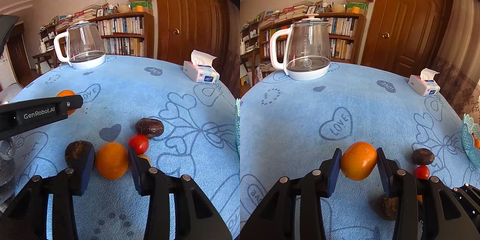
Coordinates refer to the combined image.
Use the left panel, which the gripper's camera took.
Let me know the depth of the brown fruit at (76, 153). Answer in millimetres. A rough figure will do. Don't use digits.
one hundred twenty-six millimetres
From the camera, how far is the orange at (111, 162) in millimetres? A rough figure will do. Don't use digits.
one hundred four millimetres
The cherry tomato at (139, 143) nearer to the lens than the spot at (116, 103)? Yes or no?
yes
